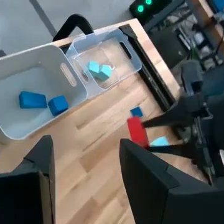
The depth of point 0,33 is 1304 millimeters.
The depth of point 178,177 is 70 millimeters.
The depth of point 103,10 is 2129 millimeters.
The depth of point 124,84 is 632 millimeters.
